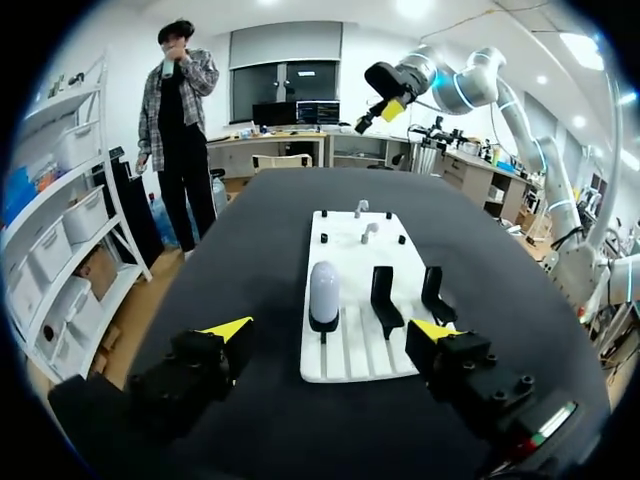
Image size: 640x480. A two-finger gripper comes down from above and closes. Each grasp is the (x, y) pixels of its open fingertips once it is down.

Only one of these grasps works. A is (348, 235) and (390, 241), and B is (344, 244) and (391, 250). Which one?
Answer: A

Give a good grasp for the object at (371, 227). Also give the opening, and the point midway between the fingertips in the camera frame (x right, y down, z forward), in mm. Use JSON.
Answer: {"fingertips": [[347, 235], [391, 241]], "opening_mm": 66, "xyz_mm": [59, -8, 307]}

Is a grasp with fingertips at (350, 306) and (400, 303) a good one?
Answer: No

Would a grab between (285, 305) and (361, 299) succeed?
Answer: Yes

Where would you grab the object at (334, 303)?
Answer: [[298, 303], [349, 304]]

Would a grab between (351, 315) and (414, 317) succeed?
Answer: Yes

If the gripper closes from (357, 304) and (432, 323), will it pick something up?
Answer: No

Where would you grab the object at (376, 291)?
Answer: [[361, 310], [401, 307]]

